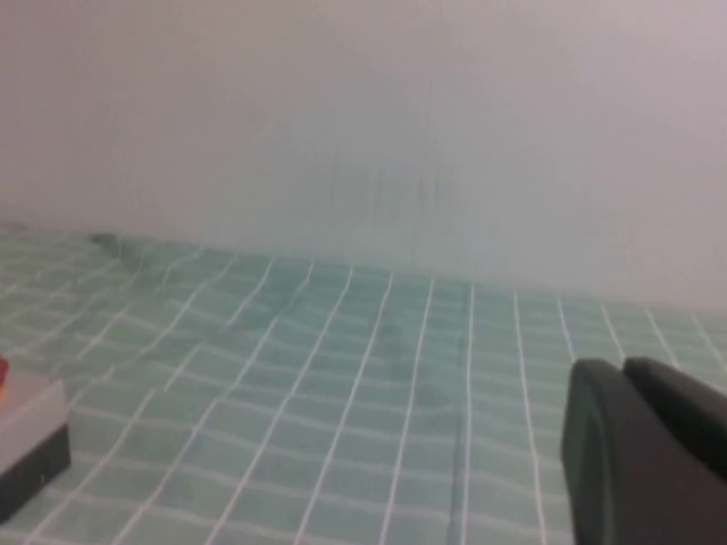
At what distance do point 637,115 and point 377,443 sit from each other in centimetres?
44.7

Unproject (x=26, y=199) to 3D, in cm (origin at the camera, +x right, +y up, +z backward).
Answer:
(-43.3, 10.7, -91.5)

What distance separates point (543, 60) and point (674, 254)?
258 millimetres

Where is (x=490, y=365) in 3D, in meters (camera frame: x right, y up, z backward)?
(0.124, -0.077, -0.625)

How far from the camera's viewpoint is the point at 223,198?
84.3cm

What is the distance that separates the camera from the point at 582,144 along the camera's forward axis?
72.9 cm

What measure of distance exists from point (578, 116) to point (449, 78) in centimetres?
14.0

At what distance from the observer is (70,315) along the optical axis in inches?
26.17

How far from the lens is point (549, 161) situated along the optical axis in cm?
74.3

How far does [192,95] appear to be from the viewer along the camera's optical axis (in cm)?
79.9

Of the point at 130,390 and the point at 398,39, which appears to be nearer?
the point at 130,390

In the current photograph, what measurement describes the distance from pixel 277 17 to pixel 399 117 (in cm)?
16.7

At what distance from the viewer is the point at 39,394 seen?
1.360ft

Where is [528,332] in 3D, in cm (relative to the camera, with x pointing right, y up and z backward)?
(17.7, -5.3, -69.7)

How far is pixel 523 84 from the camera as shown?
0.713m

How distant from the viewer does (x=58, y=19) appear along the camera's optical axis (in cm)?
79.9

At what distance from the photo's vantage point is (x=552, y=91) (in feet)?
2.334

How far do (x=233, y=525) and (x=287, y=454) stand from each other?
3.04 inches

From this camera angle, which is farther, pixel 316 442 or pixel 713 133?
pixel 713 133

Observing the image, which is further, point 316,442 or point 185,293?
point 185,293

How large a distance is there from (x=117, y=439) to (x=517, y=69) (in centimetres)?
51.9
